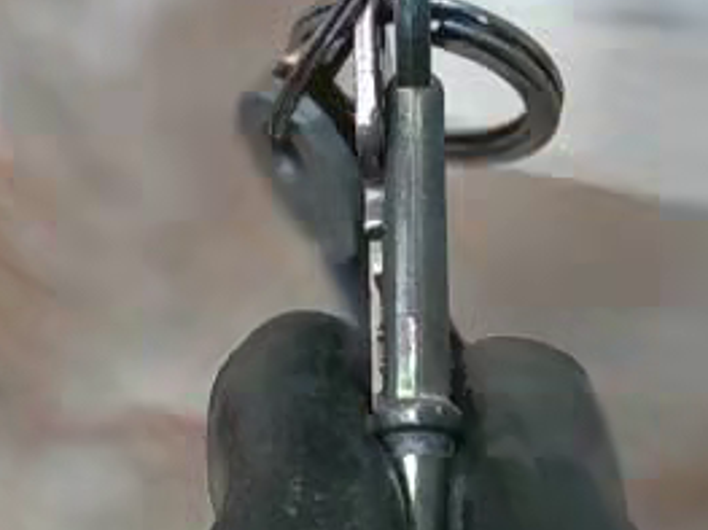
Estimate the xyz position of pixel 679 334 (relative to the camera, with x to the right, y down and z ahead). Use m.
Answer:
(0.043, 0.010, 0.144)

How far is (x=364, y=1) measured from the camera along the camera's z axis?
11.1 centimetres

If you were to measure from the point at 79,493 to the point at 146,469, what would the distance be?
0.114 feet

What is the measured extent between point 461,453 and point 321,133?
0.041 meters

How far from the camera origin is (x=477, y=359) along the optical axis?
0.313 feet

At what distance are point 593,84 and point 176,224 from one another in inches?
3.78

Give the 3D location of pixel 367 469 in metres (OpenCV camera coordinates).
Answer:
(0.001, 0.015, 0.077)

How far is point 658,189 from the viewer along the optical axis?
0.141 meters

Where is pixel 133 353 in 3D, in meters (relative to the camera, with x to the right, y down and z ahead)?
(-0.048, 0.020, 0.234)

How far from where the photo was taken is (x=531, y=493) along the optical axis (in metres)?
0.072

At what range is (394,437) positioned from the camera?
0.082m

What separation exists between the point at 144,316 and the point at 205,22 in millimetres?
67

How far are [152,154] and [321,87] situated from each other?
0.105 metres

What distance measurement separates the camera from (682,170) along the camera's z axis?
13.8 cm

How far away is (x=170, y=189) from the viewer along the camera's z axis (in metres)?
0.210

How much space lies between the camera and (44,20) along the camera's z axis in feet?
0.730

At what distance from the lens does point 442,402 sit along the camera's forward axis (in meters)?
0.083

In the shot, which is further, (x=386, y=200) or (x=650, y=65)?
(x=650, y=65)

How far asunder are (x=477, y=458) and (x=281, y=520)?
17mm
